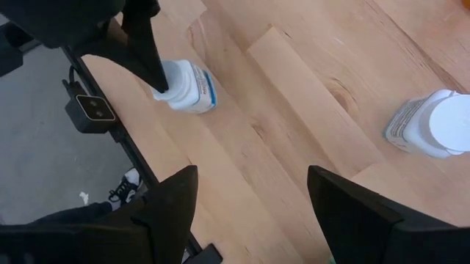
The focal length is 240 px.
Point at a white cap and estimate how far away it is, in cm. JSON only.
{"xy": [449, 118], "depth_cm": 16.3}
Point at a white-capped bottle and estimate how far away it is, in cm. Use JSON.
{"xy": [189, 96], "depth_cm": 25.0}
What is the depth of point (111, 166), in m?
1.357
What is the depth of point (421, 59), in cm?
23.9
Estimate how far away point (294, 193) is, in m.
0.275
